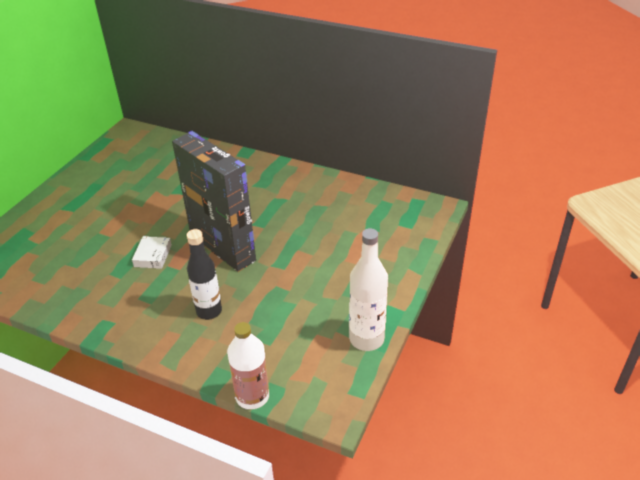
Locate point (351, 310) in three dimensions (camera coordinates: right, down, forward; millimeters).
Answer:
(65, 146, 1419)

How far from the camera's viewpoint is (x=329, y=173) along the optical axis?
1.957 m

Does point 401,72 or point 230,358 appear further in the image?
point 401,72

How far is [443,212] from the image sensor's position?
181.4 cm

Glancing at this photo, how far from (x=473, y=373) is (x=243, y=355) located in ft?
3.634

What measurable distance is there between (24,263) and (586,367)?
1681 mm

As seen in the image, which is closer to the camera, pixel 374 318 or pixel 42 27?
pixel 374 318

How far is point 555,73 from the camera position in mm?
3593

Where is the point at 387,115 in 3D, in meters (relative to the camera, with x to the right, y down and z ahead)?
(0.176, -0.325, 1.782)

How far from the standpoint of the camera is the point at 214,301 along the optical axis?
1.521 meters

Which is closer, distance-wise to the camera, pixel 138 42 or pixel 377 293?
pixel 377 293

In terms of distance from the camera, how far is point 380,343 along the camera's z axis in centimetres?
147.3

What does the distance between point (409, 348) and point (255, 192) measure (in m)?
0.759

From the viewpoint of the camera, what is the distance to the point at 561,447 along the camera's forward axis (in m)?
1.956

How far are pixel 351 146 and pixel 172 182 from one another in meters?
0.518

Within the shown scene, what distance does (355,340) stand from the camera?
1.464 metres

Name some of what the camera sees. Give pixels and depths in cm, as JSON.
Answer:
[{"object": "box", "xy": [216, 199], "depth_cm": 155.3}]

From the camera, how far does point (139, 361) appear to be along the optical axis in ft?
4.803
